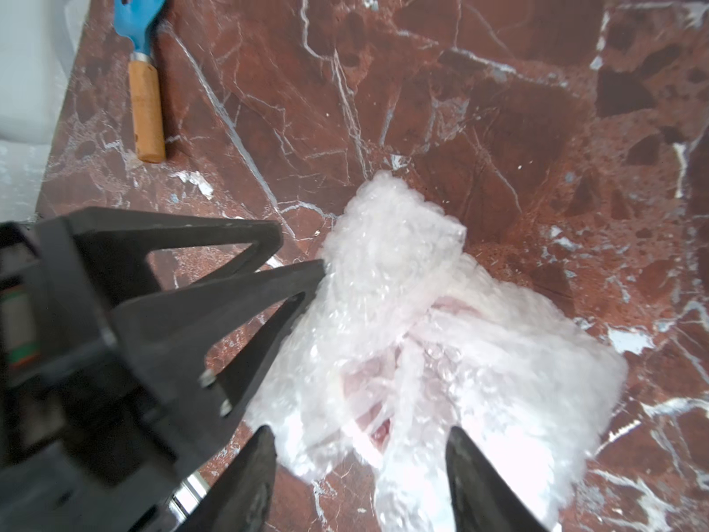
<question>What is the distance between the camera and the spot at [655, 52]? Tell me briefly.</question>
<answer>15.8 cm or so.</answer>
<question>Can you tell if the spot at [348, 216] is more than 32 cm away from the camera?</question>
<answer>No.</answer>
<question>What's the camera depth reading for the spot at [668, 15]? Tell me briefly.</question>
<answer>Estimated at 15.5 cm.</answer>
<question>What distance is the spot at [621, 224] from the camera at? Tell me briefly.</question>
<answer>Estimated at 16.8 cm.</answer>
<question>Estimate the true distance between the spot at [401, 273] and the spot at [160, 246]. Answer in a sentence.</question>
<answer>The distance is about 9.8 cm.</answer>
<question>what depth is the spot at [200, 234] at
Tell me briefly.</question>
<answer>13.0 cm, roughly.</answer>
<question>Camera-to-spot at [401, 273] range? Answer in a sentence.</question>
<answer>The camera is 12.3 cm from the spot at [401, 273].</answer>
